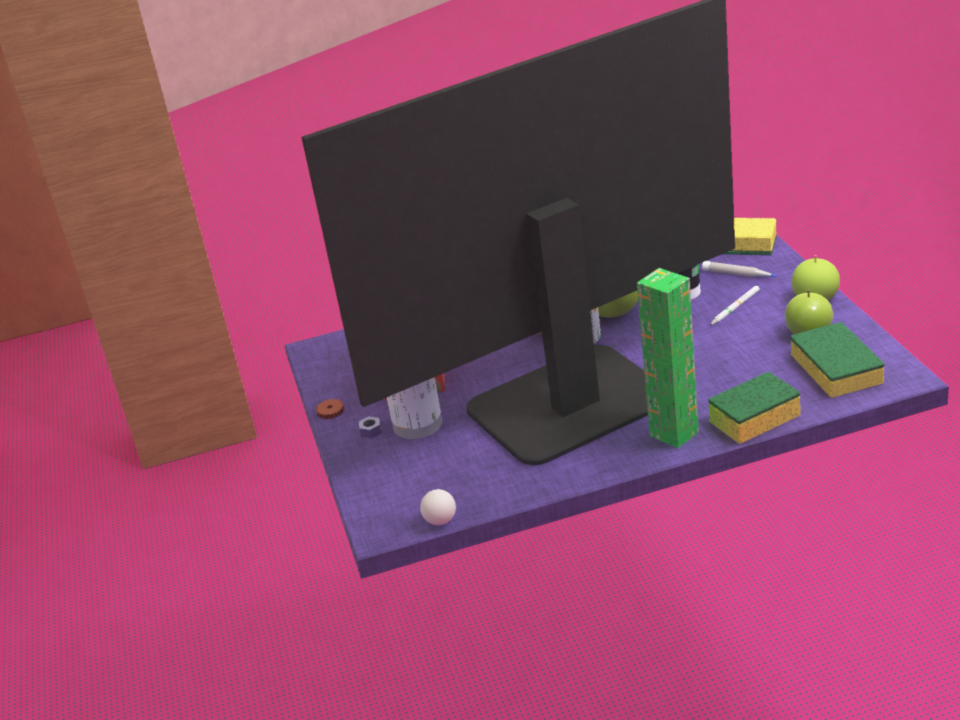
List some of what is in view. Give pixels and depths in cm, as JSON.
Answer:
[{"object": "box", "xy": [668, 356], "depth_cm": 152.3}]

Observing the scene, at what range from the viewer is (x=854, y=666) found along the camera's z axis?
7.559 ft

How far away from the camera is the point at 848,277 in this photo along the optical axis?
337.4cm

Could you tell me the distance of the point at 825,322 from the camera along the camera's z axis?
171.6 cm

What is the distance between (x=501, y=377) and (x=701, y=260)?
29.8cm

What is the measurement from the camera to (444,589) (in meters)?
2.607

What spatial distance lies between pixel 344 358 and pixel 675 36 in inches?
25.04

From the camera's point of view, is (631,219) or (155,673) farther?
(155,673)

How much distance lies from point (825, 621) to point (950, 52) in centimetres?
273.0

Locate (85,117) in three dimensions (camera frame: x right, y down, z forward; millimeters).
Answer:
(-773, -475, 2656)

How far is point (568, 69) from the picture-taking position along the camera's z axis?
1.481 m

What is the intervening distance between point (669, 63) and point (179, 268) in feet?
5.174

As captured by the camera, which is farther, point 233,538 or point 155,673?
point 233,538

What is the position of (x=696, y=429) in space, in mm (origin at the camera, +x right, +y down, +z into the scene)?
(256, 82, 1603)

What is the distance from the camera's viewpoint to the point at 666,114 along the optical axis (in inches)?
62.03

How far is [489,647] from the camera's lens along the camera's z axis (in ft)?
8.069

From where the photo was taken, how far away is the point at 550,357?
5.317ft

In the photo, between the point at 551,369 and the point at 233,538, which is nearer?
the point at 551,369
